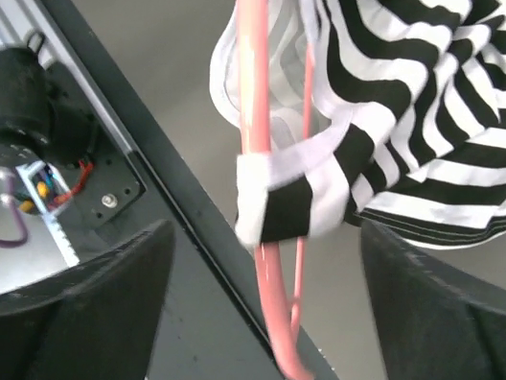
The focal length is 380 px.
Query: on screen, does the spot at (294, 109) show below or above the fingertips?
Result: above
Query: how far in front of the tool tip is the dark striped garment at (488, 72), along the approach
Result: 0.178 m
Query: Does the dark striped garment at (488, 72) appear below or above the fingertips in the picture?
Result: above
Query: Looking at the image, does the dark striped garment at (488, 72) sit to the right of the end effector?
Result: yes
